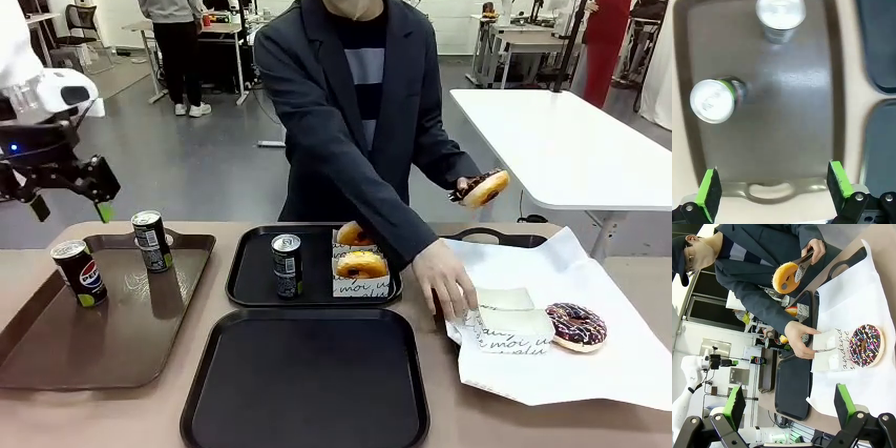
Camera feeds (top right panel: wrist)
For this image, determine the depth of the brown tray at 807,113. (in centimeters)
about 35.5 centimeters
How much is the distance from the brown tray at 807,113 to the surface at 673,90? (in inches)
about 10.0 inches
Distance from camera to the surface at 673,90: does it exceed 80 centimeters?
no
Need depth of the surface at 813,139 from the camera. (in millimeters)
about 366 millimeters
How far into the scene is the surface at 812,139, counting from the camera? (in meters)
about 0.367 meters
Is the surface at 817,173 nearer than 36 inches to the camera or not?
yes
